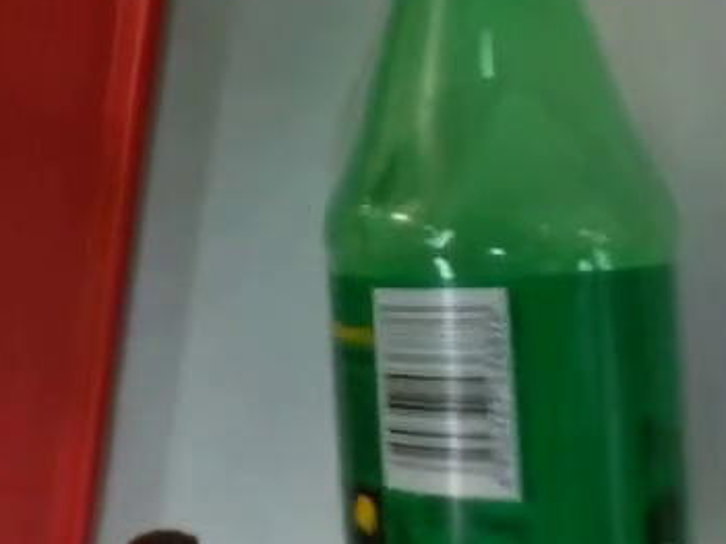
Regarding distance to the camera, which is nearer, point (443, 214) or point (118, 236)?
point (443, 214)

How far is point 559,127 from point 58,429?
0.120 m

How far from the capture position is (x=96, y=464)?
0.833 ft

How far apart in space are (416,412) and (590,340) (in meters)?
0.030

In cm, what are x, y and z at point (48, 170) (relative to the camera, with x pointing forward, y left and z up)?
(25.5, 6.5, 2.1)

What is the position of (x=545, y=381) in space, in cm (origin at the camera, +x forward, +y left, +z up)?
(20.0, -2.8, -1.7)

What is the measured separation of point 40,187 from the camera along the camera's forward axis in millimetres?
255

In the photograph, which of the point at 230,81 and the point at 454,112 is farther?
the point at 230,81

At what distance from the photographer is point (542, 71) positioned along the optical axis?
8.40 inches

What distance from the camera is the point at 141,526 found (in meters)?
0.261

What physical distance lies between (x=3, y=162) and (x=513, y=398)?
12.0 cm

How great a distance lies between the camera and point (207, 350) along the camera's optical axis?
26.0 centimetres

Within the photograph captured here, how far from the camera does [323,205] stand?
0.259 metres

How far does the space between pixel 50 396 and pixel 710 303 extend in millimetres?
136

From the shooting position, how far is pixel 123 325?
0.256 m

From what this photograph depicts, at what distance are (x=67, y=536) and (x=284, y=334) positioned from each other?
61 millimetres

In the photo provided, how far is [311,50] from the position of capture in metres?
0.258

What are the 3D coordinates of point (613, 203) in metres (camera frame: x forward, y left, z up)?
(0.208, -0.040, 0.011)

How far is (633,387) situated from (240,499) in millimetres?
93

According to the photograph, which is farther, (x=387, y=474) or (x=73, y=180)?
(x=73, y=180)

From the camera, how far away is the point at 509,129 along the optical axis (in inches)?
8.24
